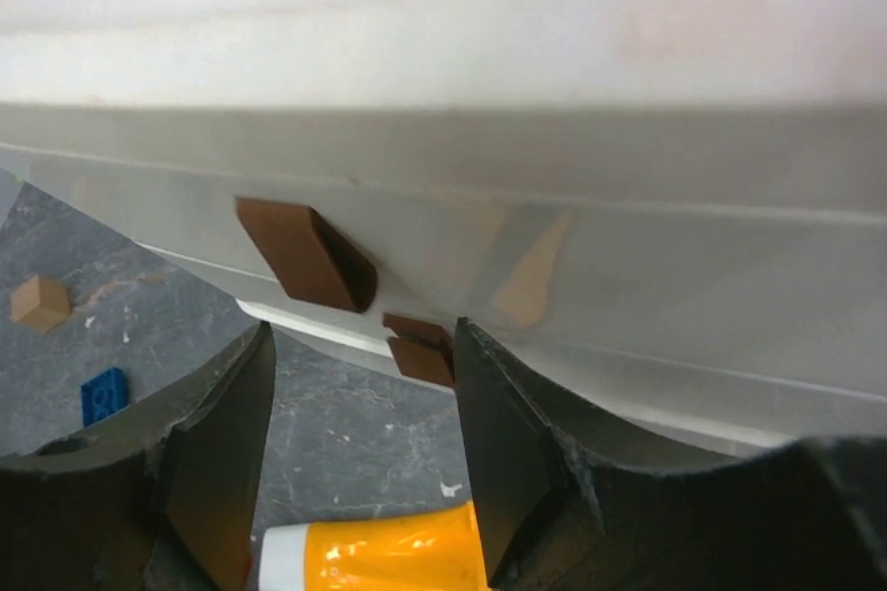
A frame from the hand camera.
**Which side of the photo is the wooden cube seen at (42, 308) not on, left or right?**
right

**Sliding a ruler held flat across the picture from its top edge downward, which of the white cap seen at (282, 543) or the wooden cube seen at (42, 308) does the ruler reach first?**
the wooden cube

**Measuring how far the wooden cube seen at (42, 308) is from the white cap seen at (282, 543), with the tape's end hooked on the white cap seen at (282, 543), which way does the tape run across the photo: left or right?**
left

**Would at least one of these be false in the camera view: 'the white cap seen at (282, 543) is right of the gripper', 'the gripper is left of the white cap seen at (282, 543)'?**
yes

